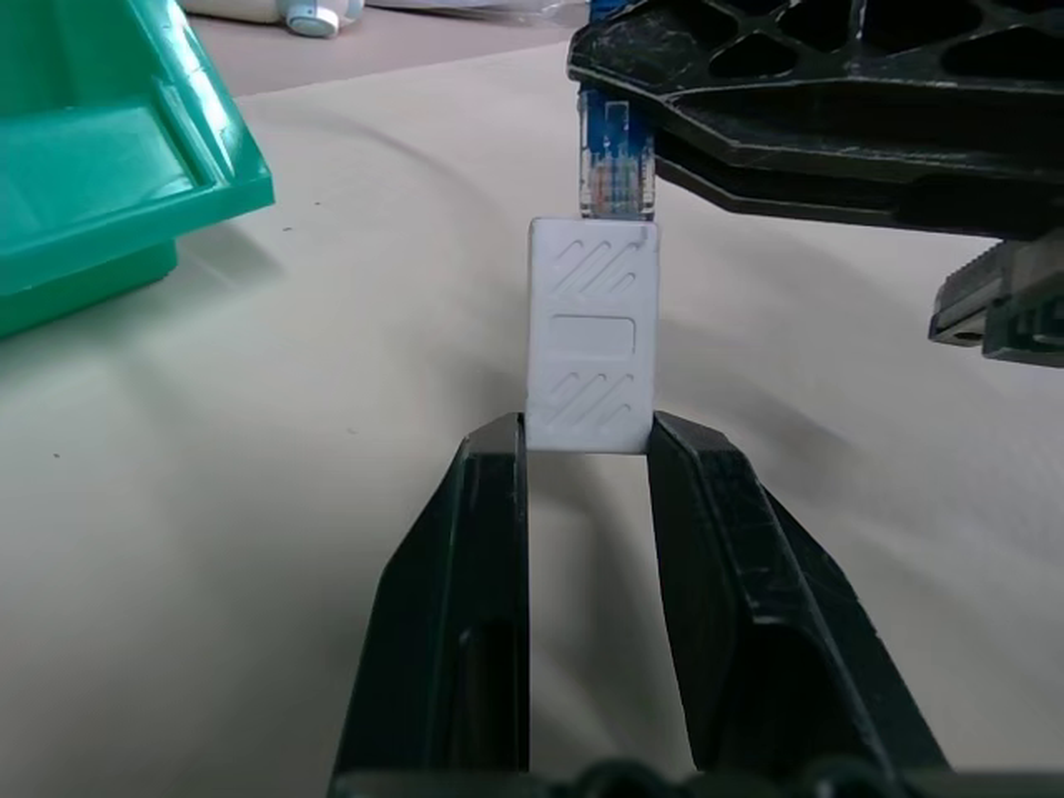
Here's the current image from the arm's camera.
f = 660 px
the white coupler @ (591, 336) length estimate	3 cm
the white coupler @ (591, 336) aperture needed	2 cm
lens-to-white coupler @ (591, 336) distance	10 cm
